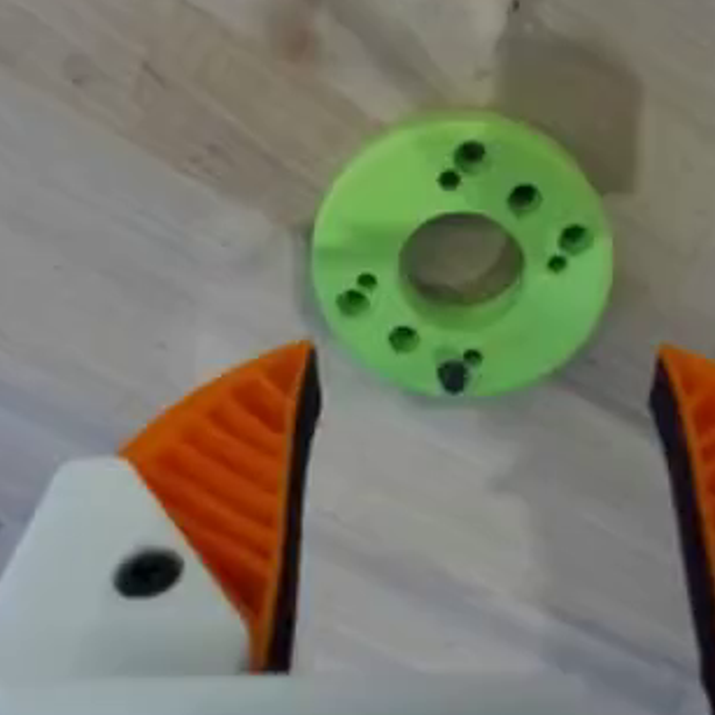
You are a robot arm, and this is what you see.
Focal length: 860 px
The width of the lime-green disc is 8 centimetres.
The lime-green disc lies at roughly 24 centimetres from the camera.
